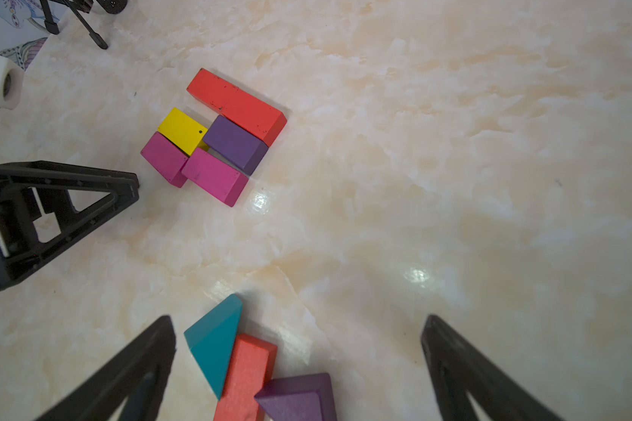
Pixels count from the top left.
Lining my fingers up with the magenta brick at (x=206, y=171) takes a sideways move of 8.5 cm left.
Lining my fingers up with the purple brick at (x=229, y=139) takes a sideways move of 6.5 cm left.
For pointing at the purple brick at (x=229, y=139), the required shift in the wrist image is up.
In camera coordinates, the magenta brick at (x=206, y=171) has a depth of 23.1 cm.
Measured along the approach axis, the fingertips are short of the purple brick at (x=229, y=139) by 16.5 cm.
